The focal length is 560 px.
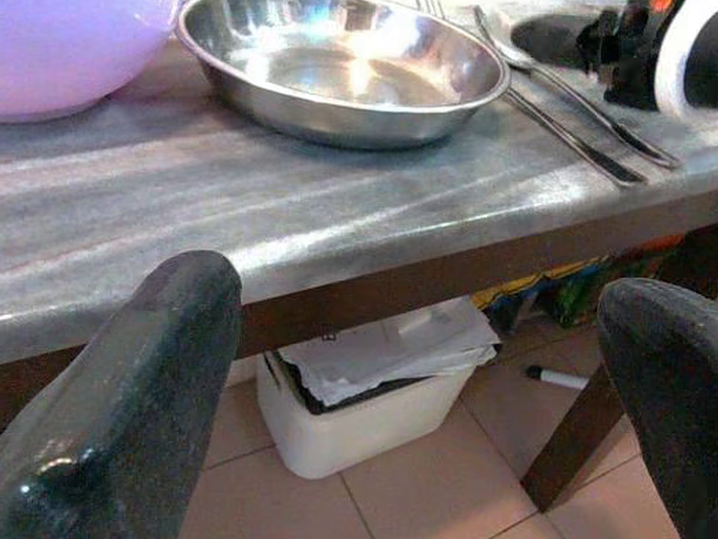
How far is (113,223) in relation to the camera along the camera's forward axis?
20.0cm

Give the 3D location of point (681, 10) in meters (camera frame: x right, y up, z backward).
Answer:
(0.152, 0.122, -0.254)

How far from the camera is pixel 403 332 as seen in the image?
2.567 feet

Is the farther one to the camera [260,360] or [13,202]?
[260,360]

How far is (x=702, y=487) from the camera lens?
0.073 meters

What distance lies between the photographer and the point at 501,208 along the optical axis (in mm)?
250

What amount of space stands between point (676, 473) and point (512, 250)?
0.197 meters

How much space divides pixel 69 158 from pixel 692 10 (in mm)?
280

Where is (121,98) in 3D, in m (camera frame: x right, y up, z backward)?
(-0.109, 0.079, -0.260)

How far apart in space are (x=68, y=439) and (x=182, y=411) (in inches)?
0.71

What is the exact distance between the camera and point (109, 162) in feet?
0.736

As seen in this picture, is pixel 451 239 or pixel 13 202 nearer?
pixel 13 202

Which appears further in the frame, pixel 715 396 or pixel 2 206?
pixel 2 206

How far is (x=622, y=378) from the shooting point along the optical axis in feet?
0.304

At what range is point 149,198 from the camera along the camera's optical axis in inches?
8.38

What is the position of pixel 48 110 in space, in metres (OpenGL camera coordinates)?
(-0.126, 0.065, -0.230)

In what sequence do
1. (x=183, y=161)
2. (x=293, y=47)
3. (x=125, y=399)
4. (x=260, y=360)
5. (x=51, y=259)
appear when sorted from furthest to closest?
(x=260, y=360), (x=293, y=47), (x=183, y=161), (x=51, y=259), (x=125, y=399)

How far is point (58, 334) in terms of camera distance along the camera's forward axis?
177 millimetres

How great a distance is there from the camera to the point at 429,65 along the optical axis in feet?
1.033

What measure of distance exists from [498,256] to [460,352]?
1.751 ft

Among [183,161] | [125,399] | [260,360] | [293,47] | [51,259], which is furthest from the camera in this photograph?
[260,360]

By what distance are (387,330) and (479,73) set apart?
0.519m

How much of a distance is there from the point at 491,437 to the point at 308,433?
1.156 feet
